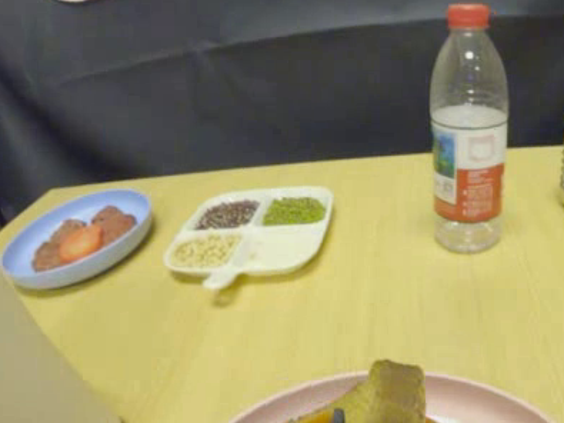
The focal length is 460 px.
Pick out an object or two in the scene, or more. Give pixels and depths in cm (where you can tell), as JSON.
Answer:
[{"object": "clear plastic bottle", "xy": [470, 129]}, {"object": "blue dish", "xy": [76, 236], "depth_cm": 48.4}]

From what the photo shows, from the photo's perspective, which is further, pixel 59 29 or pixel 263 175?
pixel 59 29

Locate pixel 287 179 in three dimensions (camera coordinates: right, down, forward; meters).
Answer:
(0.007, -0.047, 0.594)

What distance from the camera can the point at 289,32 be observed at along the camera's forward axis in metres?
0.66

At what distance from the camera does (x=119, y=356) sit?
34.1 centimetres

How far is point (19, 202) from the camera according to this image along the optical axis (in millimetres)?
841

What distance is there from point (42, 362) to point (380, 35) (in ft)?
2.13

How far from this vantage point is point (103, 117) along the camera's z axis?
753mm

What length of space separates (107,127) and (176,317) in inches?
20.40

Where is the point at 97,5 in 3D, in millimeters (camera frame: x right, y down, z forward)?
(-341, -395, 668)

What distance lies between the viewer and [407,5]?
2.026 feet

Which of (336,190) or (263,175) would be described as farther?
(263,175)

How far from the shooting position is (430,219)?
446mm

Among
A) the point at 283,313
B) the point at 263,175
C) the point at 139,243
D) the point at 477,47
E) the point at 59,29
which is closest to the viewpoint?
the point at 477,47

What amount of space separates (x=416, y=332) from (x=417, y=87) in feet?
1.64

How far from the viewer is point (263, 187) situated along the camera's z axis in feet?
1.92

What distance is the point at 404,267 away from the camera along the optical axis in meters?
0.38

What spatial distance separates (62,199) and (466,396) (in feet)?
2.23
